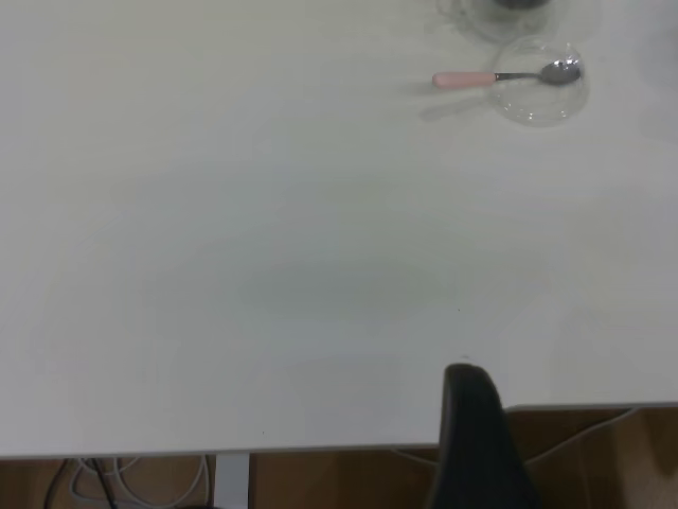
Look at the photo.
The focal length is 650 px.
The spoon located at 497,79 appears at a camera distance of 22 inches.
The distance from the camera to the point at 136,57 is 23 inches.
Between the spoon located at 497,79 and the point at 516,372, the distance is 10 inches.
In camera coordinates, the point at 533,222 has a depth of 20 inches.
